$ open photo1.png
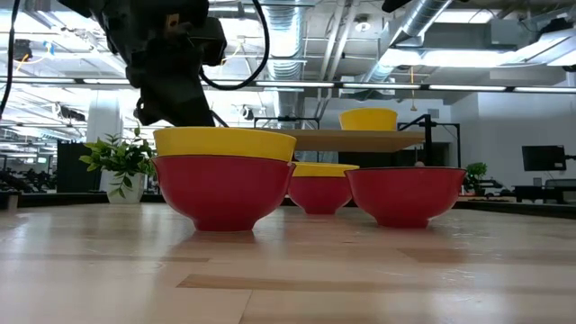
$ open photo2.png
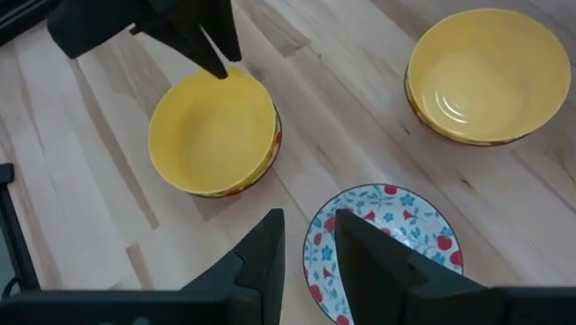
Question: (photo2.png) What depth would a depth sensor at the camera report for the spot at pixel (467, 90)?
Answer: 12.4 inches.

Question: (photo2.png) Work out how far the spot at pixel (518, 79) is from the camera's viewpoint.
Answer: 11.8 inches.

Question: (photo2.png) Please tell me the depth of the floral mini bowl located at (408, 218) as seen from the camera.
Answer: 11.3 inches.

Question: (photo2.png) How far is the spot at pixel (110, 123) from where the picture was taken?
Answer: 15.4 inches.

